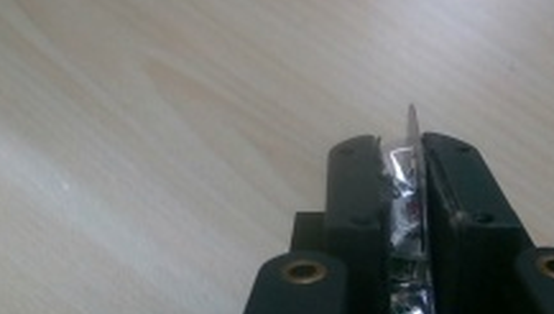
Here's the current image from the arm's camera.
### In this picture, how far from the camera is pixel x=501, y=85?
It's roughly 25 cm from the lens.

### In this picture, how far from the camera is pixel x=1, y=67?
It's roughly 20 cm from the lens.

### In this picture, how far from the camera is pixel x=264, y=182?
It's roughly 20 cm from the lens.

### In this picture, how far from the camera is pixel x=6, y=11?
It's roughly 22 cm from the lens.

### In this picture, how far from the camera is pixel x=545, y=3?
It's roughly 29 cm from the lens.

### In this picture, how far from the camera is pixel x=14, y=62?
It's roughly 21 cm from the lens.

